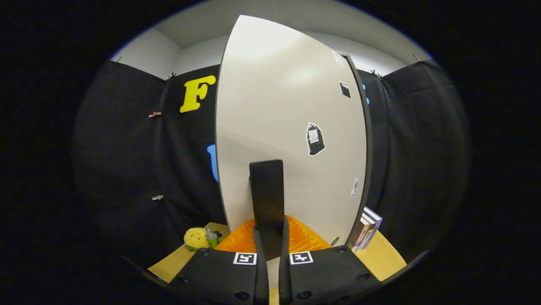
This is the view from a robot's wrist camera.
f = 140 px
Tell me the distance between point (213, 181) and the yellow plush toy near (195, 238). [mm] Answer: 419 mm.
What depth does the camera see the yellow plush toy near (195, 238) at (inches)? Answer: 19.3 in.
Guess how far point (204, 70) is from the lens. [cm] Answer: 72.0 cm.
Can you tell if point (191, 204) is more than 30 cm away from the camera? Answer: Yes.
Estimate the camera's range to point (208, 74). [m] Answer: 0.725 m.
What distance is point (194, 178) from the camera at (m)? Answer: 0.784 m.
